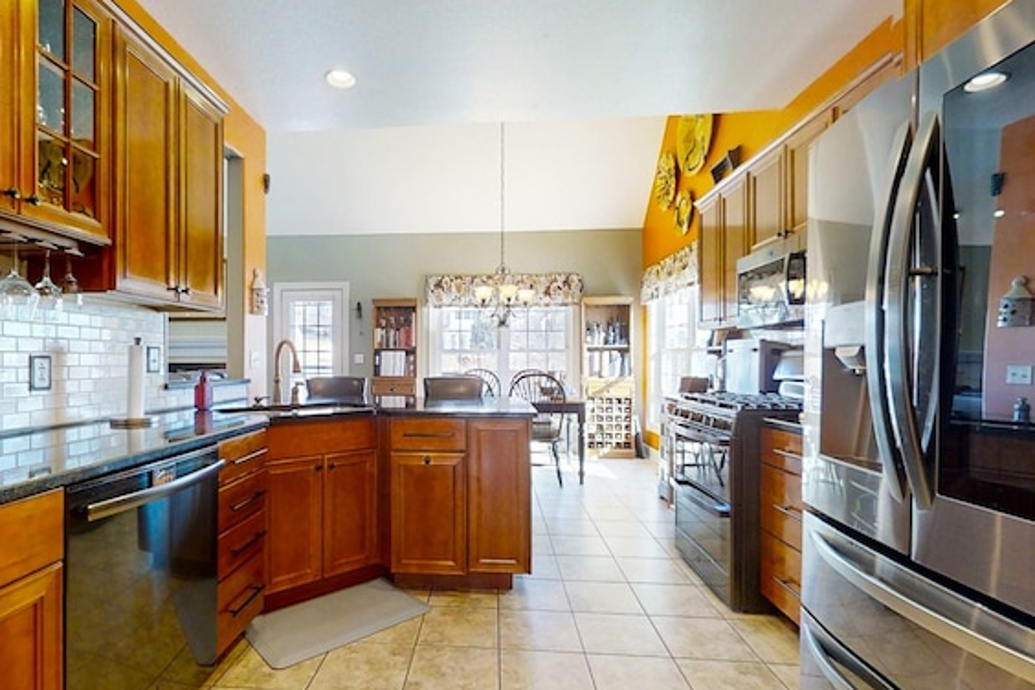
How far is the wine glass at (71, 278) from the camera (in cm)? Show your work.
Endpoints: (65, 255), (79, 306)
Physical size ≈ 17.9 cm
Size in the image = √((79 − 65)² + (306 − 255)²) = 53 px
Focal length ≈ 510 px
Distance from the camera = focal length × physical size ÷ size in the image = 510 × 17.9 ÷ 53 = 172.2 cm
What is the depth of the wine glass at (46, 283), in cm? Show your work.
Endpoints: (45, 250), (61, 309)
Physical size ≈ 21.0 cm
Size in the image = √((61 − 45)² + (309 − 250)²) = 61 px
Distance from the camera = focal length × physical size ÷ size in the image = 510 × 21.0 ÷ 61 = 175.6 cm
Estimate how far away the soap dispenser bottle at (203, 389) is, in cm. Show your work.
Endpoints: (202, 371), (202, 411)
Physical size ≈ 19.7 cm
Size in the image = 411 − 371 = 40 px
Distance from the camera = focal length × physical size ÷ size in the image = 510 × 19.7 ÷ 40 = 251.2 cm
